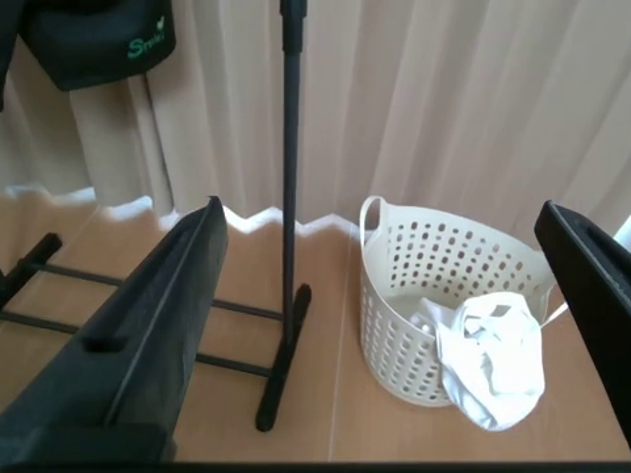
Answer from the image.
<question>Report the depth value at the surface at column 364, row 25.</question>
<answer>Estimated at 1.04 metres.</answer>
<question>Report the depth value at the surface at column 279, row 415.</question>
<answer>Estimated at 1.00 metres.</answer>
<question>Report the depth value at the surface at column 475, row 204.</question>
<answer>Estimated at 1.36 metres.</answer>
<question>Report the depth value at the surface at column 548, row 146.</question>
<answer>Estimated at 1.17 metres.</answer>
